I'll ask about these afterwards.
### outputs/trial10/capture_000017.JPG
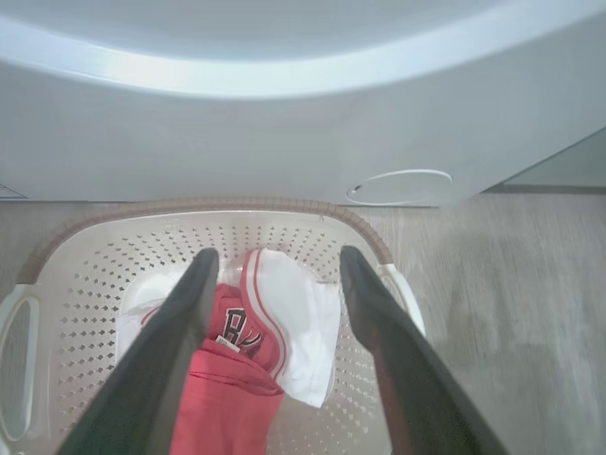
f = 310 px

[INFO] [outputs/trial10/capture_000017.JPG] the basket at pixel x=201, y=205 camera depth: 26.6 centimetres
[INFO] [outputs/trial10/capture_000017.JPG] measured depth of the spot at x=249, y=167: 29.0 centimetres
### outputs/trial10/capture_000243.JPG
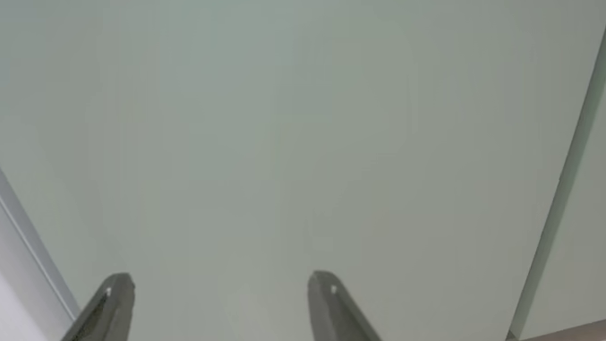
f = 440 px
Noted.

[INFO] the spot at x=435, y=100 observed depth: 33.9 centimetres
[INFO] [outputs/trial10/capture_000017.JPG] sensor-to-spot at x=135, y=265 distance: 34.2 centimetres
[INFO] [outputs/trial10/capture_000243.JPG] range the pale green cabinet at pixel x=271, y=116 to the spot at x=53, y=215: 16.9 centimetres
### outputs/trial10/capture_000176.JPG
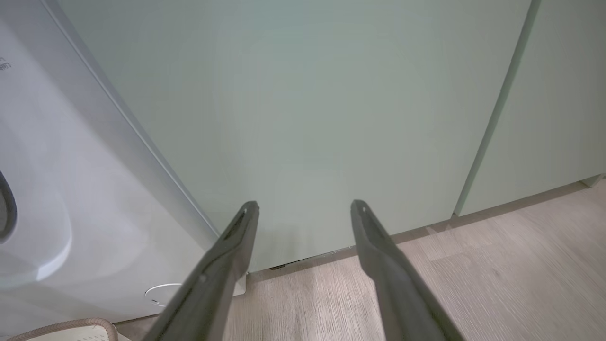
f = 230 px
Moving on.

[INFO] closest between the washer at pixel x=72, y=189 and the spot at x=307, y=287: the washer at pixel x=72, y=189
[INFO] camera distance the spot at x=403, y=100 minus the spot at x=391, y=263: 19.6 centimetres
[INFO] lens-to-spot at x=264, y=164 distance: 29.3 centimetres
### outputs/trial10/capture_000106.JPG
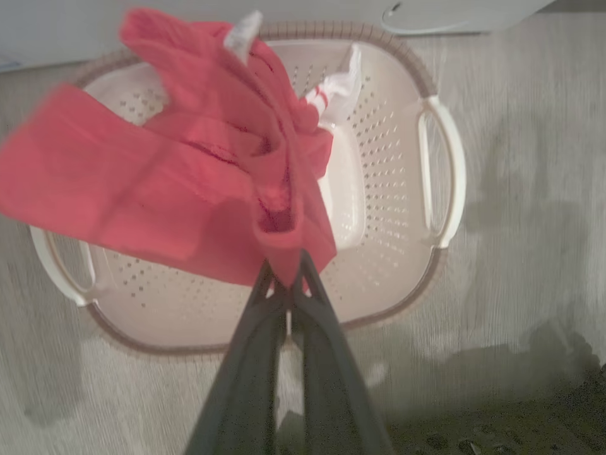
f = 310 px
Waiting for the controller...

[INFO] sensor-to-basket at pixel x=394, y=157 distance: 28.1 centimetres
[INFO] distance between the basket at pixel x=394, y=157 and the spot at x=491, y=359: 36.5 centimetres
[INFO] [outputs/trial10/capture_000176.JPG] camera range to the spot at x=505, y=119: 31.9 centimetres
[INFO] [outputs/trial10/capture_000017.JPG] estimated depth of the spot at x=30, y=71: 16.6 centimetres
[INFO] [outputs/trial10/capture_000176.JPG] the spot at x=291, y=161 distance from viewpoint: 29.7 centimetres
